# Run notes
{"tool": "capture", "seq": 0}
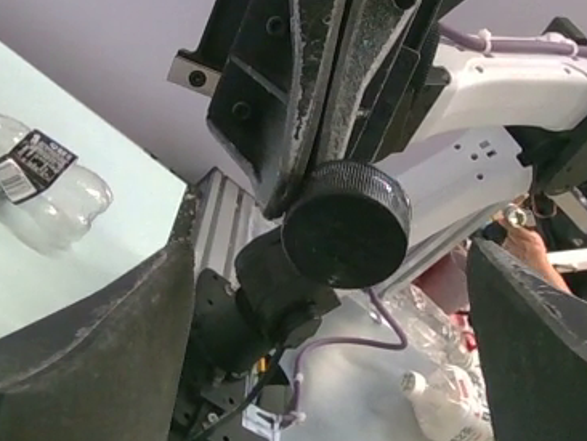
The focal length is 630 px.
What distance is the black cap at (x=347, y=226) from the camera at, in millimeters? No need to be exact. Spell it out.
one hundred forty-four millimetres
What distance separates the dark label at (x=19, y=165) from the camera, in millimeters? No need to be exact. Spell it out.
five hundred five millimetres
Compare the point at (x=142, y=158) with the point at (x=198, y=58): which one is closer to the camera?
the point at (x=198, y=58)
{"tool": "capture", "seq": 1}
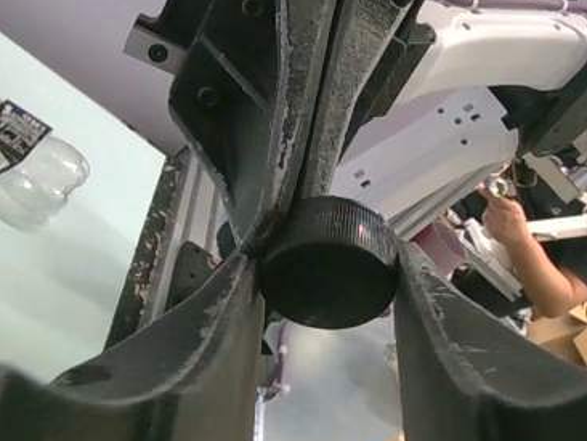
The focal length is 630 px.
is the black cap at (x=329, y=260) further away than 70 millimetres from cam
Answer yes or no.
yes
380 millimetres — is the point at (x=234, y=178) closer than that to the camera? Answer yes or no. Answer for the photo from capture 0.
no
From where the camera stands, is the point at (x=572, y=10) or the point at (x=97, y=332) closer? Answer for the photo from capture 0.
the point at (x=97, y=332)
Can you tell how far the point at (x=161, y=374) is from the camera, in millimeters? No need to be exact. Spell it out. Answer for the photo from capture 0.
one hundred twenty-three millimetres
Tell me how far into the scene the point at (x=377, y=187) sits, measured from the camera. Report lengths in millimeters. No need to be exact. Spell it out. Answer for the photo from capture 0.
one hundred forty-two millimetres
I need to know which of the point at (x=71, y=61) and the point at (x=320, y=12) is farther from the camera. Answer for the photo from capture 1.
the point at (x=71, y=61)
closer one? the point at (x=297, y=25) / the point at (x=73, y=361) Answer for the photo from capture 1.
the point at (x=297, y=25)
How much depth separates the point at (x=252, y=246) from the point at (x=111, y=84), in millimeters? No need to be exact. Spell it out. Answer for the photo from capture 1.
six hundred thirty-five millimetres
